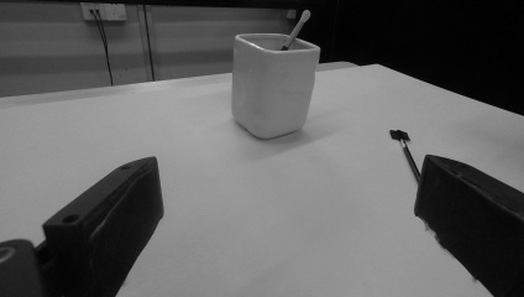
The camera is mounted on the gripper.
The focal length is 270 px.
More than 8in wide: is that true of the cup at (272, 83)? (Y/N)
N

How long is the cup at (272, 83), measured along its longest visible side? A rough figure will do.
6in

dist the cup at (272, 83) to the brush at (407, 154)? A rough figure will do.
8in

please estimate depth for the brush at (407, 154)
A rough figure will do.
13in

